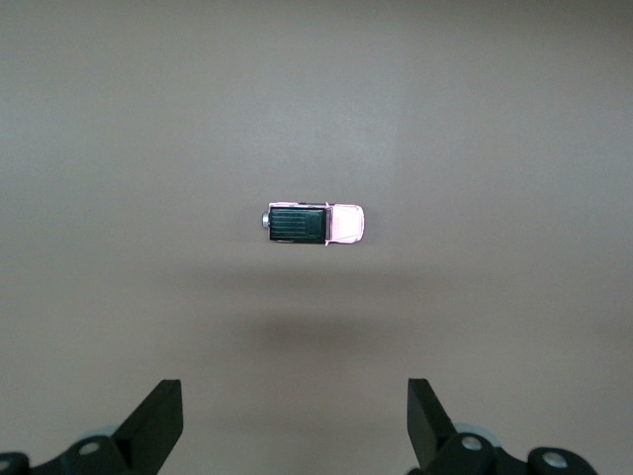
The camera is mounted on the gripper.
<question>For a straight-on approach to the jeep at 315,223, what lateral and vertical repositioning does the gripper need first? No need to be exact. (Use 'NOT_FOUND' if it's out of view.)</question>
<answer>Right: 0in, up: 2in</answer>
